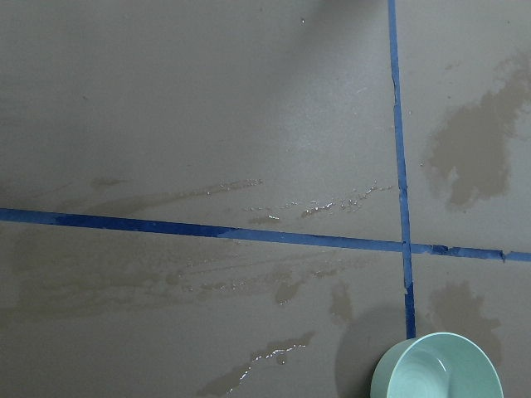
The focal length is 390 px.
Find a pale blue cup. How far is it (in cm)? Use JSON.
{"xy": [437, 365], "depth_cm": 37.0}
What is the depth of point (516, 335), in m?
0.411
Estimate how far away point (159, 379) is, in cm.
30.5
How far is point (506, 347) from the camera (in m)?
0.404
